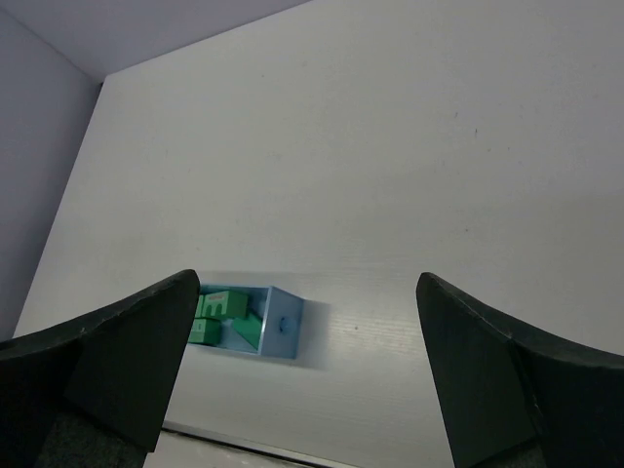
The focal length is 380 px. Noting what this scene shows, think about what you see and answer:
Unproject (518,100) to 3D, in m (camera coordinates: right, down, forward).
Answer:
(0.225, -0.148, 0.431)

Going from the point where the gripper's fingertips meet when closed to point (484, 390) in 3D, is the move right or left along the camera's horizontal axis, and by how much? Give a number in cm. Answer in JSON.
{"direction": "right", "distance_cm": 4.4}

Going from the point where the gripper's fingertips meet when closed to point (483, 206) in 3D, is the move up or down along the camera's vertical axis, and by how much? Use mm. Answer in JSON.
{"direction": "up", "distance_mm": 46}

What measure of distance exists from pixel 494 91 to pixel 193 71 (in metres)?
0.555

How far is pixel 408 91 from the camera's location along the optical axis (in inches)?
19.78

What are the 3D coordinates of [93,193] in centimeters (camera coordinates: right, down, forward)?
(-45.1, -7.5, 75.2)

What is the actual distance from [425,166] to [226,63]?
0.446m

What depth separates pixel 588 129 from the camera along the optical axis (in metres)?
0.388

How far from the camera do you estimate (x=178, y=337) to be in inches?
5.14

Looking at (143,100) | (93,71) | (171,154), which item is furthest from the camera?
(93,71)

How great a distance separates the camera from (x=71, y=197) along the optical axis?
30.83 inches

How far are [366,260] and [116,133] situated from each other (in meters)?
0.631

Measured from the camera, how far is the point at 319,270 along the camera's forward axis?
47.3cm

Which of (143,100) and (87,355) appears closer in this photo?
(87,355)

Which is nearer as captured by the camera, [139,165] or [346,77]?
[346,77]

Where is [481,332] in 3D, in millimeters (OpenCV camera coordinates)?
(38, 24, 89)

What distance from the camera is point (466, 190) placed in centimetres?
42.4

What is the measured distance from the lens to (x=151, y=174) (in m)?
0.687

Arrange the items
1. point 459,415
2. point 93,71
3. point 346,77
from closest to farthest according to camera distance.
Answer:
1. point 459,415
2. point 346,77
3. point 93,71

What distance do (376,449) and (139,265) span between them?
45.6cm

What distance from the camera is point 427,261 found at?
1.367 ft

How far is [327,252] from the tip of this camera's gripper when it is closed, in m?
0.328

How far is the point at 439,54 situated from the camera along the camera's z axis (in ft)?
1.639

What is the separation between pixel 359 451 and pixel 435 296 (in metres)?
0.329

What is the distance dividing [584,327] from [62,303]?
0.779m

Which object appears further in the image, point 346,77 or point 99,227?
point 99,227

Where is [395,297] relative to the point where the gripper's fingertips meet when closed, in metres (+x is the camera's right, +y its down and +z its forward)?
(0.088, 0.054, 0.270)
